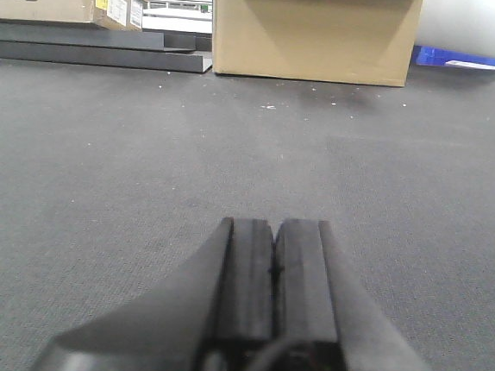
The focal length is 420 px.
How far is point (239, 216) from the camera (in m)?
0.371
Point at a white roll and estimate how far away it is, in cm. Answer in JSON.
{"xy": [487, 15], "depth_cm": 101.9}
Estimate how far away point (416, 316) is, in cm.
29.6
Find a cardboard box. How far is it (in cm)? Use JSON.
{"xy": [340, 25], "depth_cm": 92.3}
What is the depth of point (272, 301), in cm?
8.8
